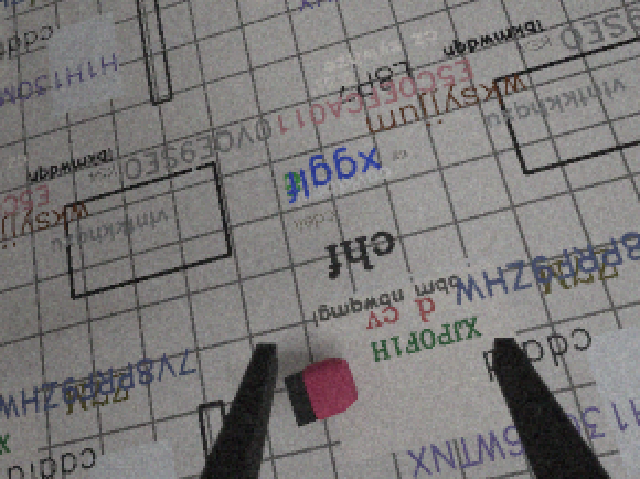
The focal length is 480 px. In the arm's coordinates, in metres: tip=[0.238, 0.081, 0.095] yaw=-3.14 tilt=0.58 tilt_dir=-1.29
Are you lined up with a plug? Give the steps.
Plug: at (321, 389)
Where the gripper would land: (403, 334)
Error right in the image ≈ -0.035 m
Error up in the image ≈ -0.021 m
Image right, in the arm's axes = (cos(yaw), sin(yaw)) = (cos(-3.14), sin(-3.14)) = (-1.000, -0.002)
Image up, in the arm's axes = (-sin(yaw), cos(yaw)) = (0.002, -1.000)
Move = error right * image right + error up * image up = -0.035 * (-1.000, -0.002) + (-0.021) * (0.002, -1.000) = (0.035, 0.021) m
Goal = tip + move = (0.238, 0.081) + (0.035, 0.021) = (0.273, 0.102) m
Length of the move = sqrt(0.035^2 + 0.021^2) = 0.041 m
Lined up (within 0.02 m)? 0.041 >= 0.02, so no
